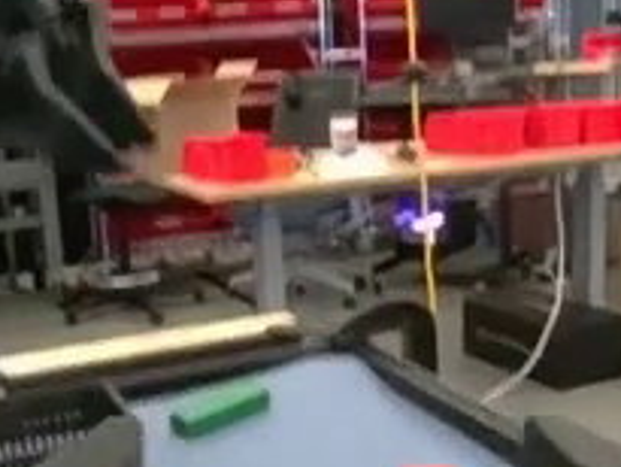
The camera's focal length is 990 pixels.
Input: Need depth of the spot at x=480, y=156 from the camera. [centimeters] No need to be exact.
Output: Roughly 287 cm from the viewpoint.
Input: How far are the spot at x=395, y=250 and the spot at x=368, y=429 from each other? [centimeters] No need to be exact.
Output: Straight line: 384 cm.
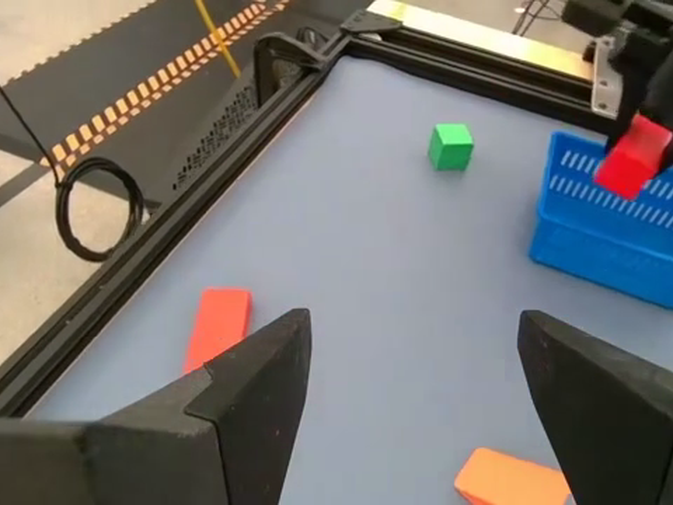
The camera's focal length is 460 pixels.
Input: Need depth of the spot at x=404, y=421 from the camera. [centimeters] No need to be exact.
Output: Roughly 27 cm from the viewpoint.
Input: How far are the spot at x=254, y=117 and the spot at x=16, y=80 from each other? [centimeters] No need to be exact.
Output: Straight line: 201 cm.
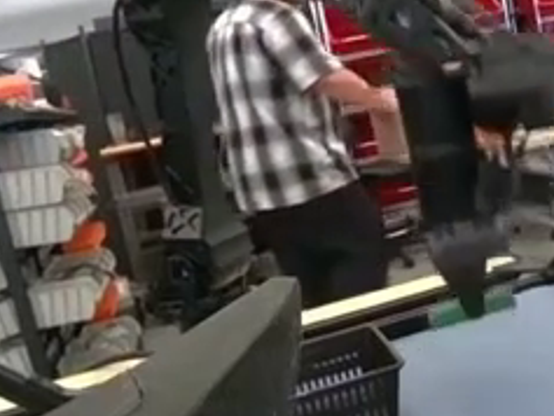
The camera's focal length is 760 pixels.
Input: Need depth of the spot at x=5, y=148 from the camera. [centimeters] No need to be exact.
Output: Roughly 269 cm from the viewpoint.
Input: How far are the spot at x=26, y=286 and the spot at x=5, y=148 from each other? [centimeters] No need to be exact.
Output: Straight line: 47 cm.
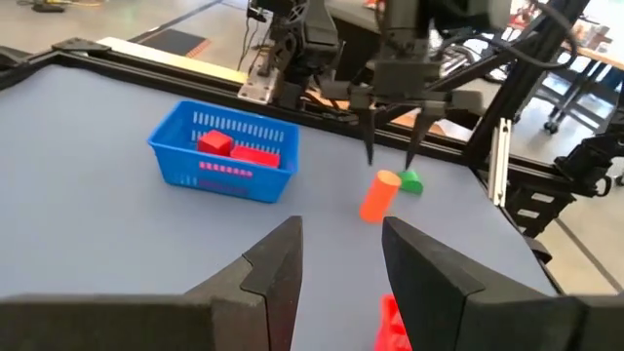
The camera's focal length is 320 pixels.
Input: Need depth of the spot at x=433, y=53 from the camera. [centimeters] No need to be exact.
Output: Roughly 31 cm from the viewpoint.
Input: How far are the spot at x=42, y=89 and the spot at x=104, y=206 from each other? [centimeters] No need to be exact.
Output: Straight line: 26 cm.
